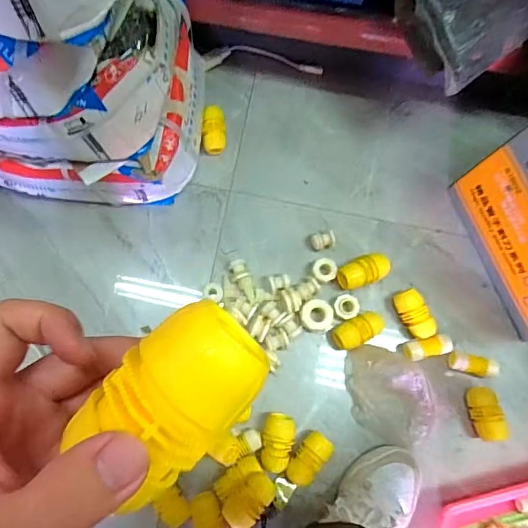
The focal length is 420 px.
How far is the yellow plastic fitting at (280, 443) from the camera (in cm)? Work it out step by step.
Endpoints: (281, 413), (272, 473)
Real size ≈ 9.5 cm
Size in pixels = √((281 - 272)² + (473 - 413)²) = 61 px
Depth = focal length · real size / size in pixels = 420 · 9.5 / 61 = 65.4 cm
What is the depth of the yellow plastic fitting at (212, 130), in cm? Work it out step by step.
Endpoints: (214, 104), (214, 155)
Real size ≈ 9.2 cm
Size in pixels = 155 - 104 = 51 px
Depth = focal length · real size / size in pixels = 420 · 9.2 / 51 = 75.8 cm
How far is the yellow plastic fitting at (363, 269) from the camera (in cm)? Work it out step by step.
Endpoints: (336, 281), (390, 260)
Real size ≈ 9.8 cm
Size in pixels = √((390 - 336)² + (281 - 260)²) = 58 px
Depth = focal length · real size / size in pixels = 420 · 9.8 / 58 = 71.0 cm
